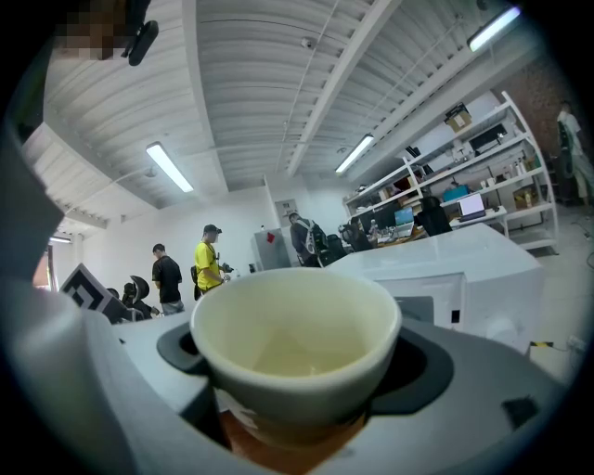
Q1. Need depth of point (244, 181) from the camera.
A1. 310.2 centimetres

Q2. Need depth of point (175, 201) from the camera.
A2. 250.7 centimetres

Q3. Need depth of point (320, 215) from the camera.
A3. 332.1 centimetres

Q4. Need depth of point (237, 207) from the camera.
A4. 289.7 centimetres

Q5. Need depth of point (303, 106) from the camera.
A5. 157.3 centimetres

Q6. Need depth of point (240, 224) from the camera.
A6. 284.9 centimetres

